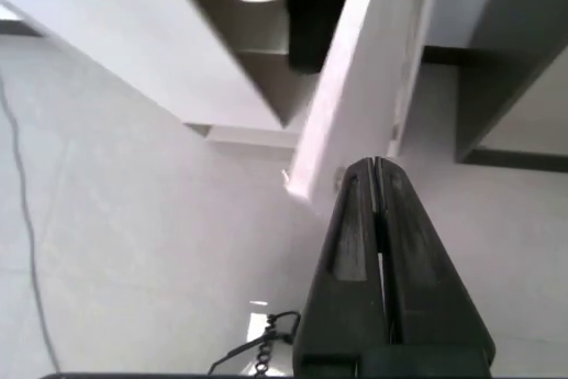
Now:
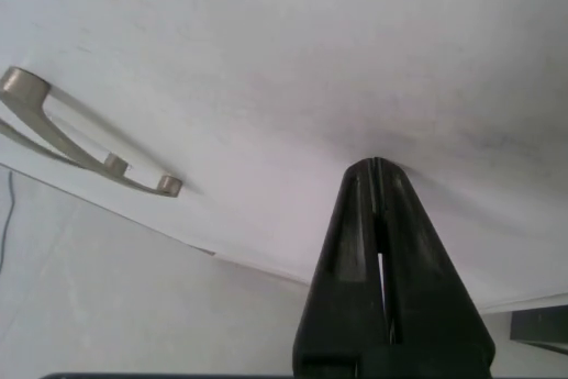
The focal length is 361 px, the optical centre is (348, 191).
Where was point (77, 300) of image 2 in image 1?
[99, 191]
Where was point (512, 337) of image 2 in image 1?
[457, 158]
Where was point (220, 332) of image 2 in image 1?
[225, 198]
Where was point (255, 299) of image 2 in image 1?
[249, 169]
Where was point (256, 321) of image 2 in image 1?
[253, 185]
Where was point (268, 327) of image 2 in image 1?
[264, 189]
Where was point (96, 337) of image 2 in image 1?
[123, 218]
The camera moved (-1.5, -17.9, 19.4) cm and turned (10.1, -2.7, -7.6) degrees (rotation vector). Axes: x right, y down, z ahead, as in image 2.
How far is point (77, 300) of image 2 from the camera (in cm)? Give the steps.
Match in image 1: (99, 191)
Lens distortion: small
Corrected for the turn = (99, 191) rotated by (-10.1, 2.7, 7.6) degrees = (120, 223)
Parallax in y = 223 - 300 = -77 px
Pixels from centre = 223 - 191 = 32 px
Depth = (focal length * move down - pixels from centre * move ahead) / parallax = (361 * (-17.9) - 32 * 19.4) / (-77) = (-6461.9 - 620.8) / (-77) = -7082.7 / (-77) = 92.0 cm
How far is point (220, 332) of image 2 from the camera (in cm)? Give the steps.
Match in image 1: (225, 198)
Lens distortion: small
Corrected for the turn = (225, 198) rotated by (-10.1, 2.7, 7.6) degrees = (238, 246)
Parallax in y = 246 - 332 = -86 px
Pixels from centre = 246 - 191 = 55 px
Depth = (focal length * move down - pixels from centre * move ahead) / parallax = (361 * (-17.9) - 55 * 19.4) / (-86) = (-6461.9 - 1067) / (-86) = -7528.9 / (-86) = 87.5 cm
